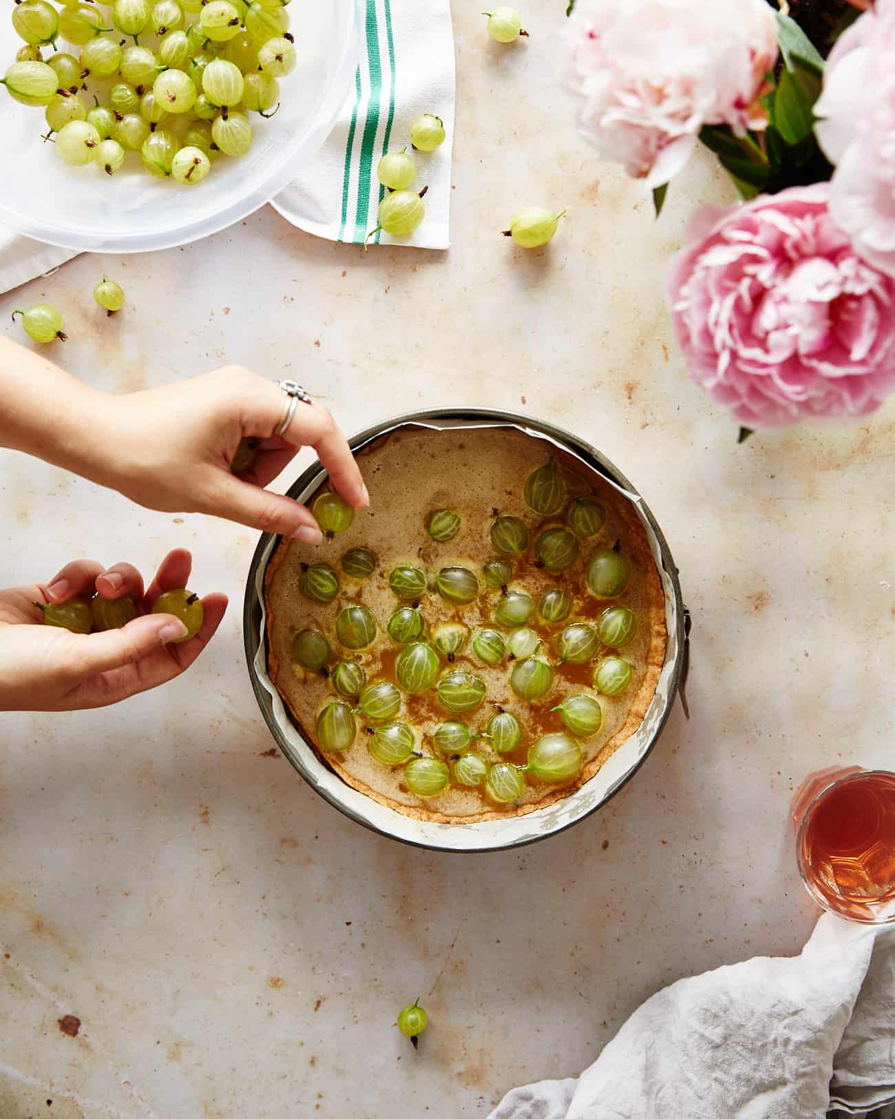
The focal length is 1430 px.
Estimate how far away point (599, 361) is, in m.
0.778
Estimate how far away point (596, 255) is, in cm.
77.9
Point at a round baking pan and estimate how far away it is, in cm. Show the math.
Pixel: (506, 825)
Endpoints: (348, 814), (633, 489)
Apparent size = √((633 - 348)² + (814 - 489)²) = 432 px
Real size ≈ 22.0 cm
Distance = focal length · real size / apparent size = 1430 · 22.0 / 432 = 72.8 cm
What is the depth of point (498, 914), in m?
0.792
